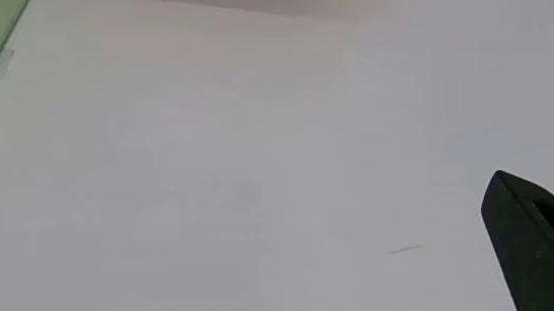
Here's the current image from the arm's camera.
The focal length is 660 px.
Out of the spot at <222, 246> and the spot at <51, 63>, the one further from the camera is the spot at <51, 63>.
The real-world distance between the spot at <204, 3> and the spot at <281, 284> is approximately 26 cm.
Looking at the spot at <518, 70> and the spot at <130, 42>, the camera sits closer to the spot at <130, 42>.
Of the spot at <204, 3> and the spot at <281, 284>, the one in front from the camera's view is the spot at <281, 284>.
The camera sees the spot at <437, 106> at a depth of 39 cm.
